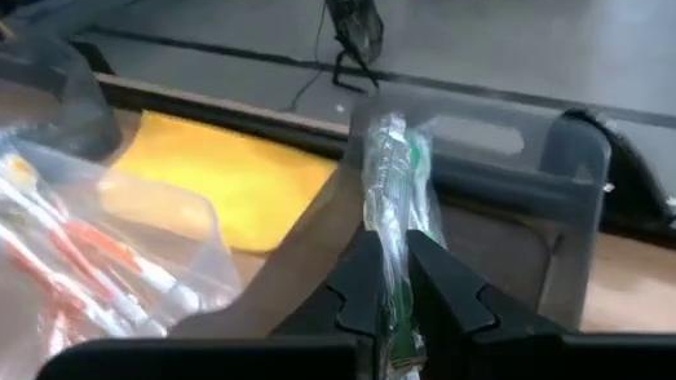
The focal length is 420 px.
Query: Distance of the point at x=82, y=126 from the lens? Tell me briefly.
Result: 0.36 metres from the camera.
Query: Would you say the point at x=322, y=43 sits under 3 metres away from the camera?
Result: yes
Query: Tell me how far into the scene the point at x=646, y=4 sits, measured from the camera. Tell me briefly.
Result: It's about 2.10 metres away.
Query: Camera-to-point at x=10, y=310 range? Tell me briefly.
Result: That's 0.29 metres.
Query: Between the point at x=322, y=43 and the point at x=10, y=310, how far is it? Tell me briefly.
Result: My estimate is 2.16 metres.
